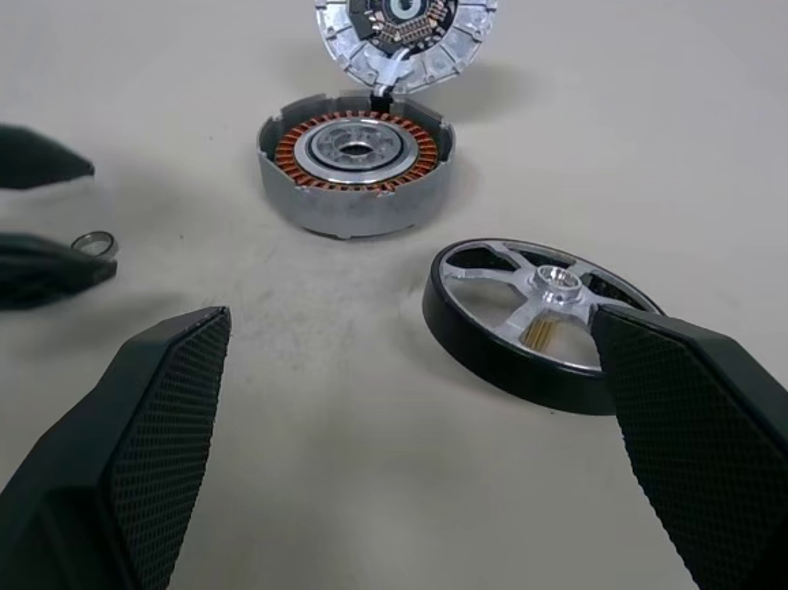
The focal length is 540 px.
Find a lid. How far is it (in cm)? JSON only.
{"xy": [404, 3], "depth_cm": 25.3}
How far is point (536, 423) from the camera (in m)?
0.171
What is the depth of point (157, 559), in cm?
6.8
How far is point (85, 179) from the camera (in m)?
0.264
